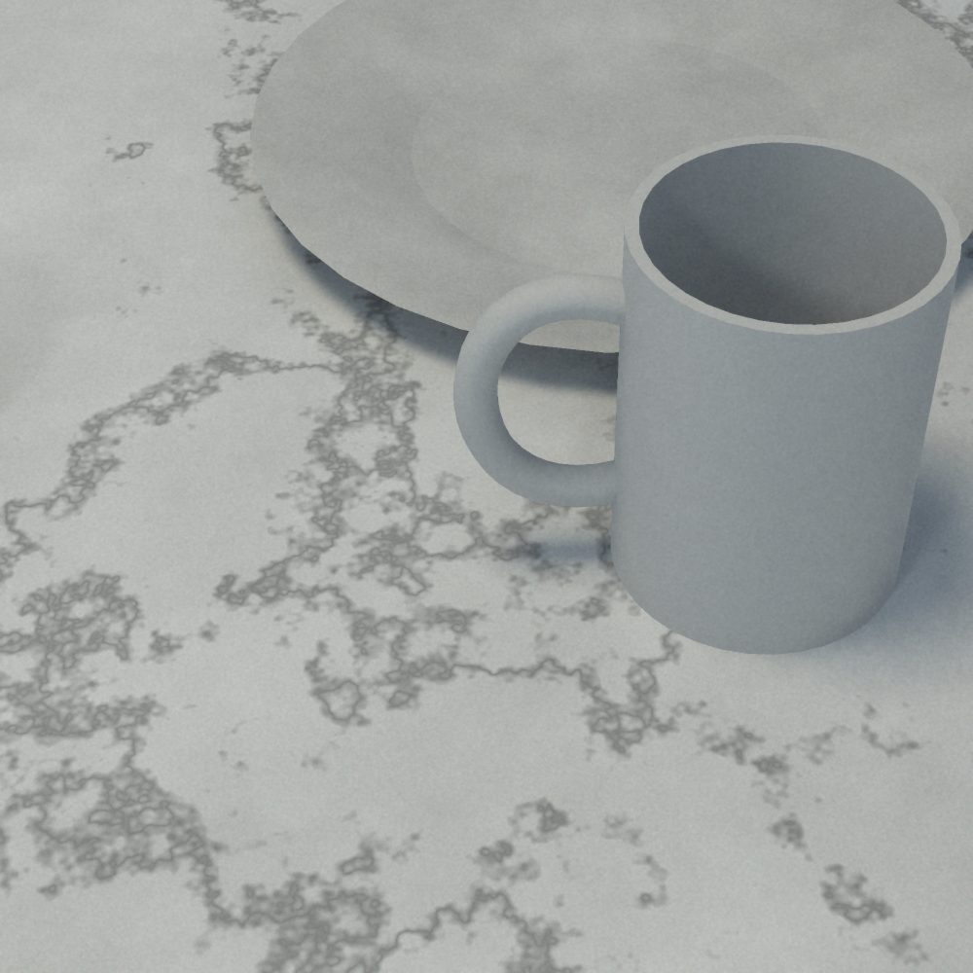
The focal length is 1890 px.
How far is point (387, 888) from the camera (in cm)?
38.8
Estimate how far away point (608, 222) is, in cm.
54.6
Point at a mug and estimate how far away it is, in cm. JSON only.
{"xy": [741, 410], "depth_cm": 38.3}
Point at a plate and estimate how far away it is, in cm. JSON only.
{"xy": [566, 126], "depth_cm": 58.3}
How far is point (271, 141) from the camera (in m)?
0.559
